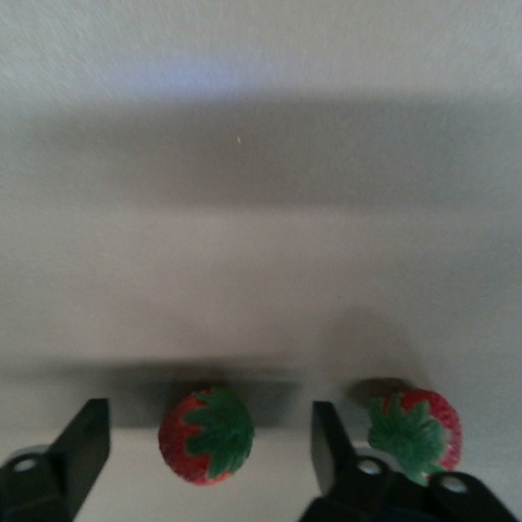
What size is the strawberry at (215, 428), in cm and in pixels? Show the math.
Actual span ≈ 3.2 cm
Edge pixels: (174, 470), (242, 402)
Span in the image = √((242 − 174)² + (470 − 402)²) = 96 px
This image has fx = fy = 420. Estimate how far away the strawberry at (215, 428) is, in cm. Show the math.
Depth = focal length × actual span / span in the image = 420 × 3.2 / 96 = 14.0 cm
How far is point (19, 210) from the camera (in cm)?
13.1
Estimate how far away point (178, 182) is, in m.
0.129
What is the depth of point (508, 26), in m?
0.115
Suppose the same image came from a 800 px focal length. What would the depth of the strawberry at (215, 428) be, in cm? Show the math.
Depth = focal length × actual span / span in the image = 800 × 3.2 / 96 = 26.7 cm
